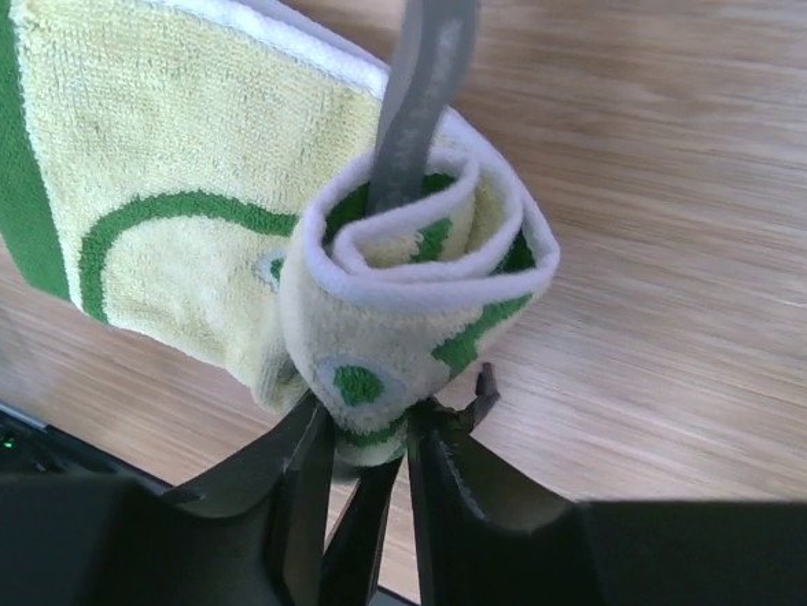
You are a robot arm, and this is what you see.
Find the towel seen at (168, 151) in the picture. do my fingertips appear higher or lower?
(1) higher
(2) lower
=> 2
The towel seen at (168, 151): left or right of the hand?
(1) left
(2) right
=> 1
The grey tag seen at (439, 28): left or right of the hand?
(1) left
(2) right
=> 2
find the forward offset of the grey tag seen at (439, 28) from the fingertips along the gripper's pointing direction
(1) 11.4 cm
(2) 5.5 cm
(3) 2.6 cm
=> 3
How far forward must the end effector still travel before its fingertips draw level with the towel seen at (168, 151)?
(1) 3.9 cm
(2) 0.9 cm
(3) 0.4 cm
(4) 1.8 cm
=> 1
